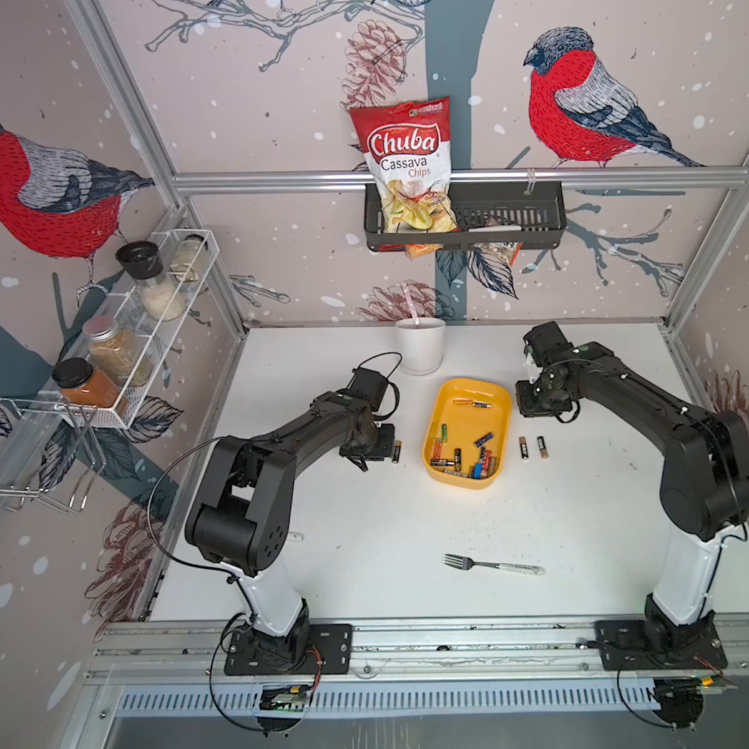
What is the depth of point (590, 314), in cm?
127.4
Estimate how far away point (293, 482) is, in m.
0.504
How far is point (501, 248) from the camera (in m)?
0.909
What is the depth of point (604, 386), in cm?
63.7
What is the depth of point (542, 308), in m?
1.257
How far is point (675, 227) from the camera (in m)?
1.096
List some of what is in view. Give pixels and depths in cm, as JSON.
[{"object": "red cassava chips bag", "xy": [411, 178], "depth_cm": 86.0}, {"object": "pink straw", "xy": [407, 293], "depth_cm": 109.4}, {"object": "white cup", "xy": [419, 342], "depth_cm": 104.1}]
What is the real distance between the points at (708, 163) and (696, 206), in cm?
11.0
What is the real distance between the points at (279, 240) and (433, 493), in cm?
69.4
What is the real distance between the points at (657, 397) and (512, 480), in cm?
43.3
